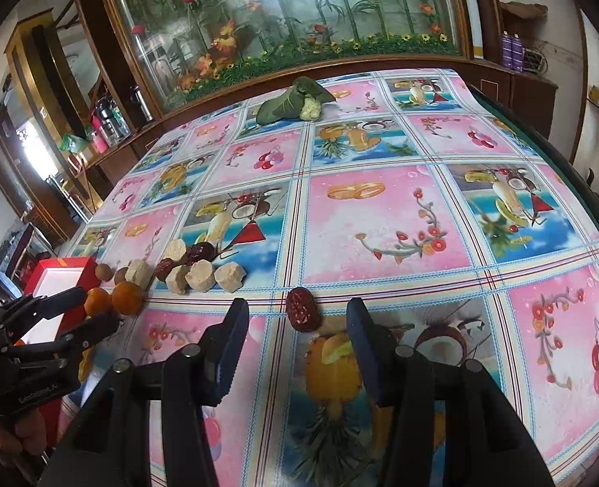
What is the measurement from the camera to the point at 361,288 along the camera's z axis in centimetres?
15.5

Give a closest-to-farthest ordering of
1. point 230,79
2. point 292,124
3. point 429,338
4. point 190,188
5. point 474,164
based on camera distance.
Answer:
point 429,338
point 474,164
point 190,188
point 292,124
point 230,79

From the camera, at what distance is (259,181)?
0.888ft

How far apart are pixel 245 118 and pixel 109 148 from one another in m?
1.488

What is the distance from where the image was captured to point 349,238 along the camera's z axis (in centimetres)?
18.5

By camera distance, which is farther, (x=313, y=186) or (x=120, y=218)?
(x=120, y=218)

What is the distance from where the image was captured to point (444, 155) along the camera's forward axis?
22.6 cm

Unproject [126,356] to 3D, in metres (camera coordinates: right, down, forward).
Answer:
(-0.149, 0.098, 0.157)

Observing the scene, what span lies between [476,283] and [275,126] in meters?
0.381

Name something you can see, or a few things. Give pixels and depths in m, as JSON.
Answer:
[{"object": "wrinkled dark-red date", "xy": [302, 309], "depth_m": 0.138}, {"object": "bench", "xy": [387, 235], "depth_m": 0.177}]

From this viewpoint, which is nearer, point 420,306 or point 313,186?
point 420,306

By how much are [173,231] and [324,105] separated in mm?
349

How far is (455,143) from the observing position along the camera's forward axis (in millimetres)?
239

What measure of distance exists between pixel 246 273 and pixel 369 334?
122 mm

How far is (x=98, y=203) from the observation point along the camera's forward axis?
63.18 inches

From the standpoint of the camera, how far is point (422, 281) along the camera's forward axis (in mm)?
145

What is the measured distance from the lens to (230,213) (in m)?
0.244

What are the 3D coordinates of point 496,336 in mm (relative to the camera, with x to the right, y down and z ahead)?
(118, 55, 104)
